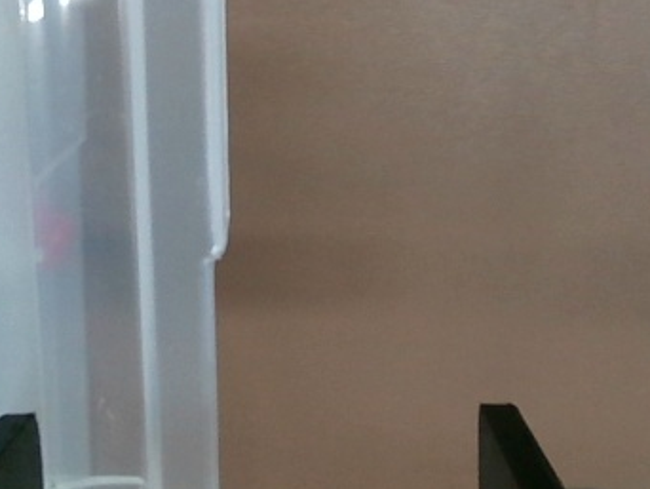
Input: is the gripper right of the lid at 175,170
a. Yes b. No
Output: a
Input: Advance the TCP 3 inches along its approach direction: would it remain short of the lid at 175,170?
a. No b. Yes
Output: b
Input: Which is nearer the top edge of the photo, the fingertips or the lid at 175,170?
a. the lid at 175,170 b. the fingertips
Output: a
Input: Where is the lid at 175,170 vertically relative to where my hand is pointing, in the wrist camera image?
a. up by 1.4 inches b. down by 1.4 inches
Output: a
